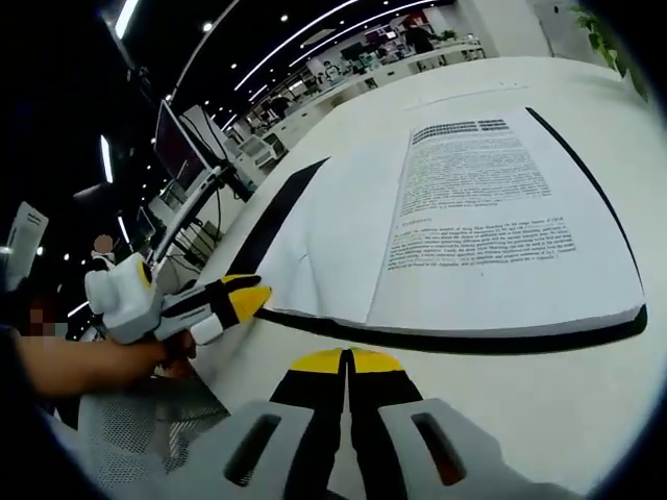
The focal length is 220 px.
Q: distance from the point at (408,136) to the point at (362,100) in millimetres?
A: 643 mm
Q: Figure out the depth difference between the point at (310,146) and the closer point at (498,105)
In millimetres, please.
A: 355 mm
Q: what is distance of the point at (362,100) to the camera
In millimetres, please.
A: 720 mm
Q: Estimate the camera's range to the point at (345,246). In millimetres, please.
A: 192 mm
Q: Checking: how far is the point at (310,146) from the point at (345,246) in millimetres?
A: 494 mm
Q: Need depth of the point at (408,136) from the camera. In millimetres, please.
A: 264 mm
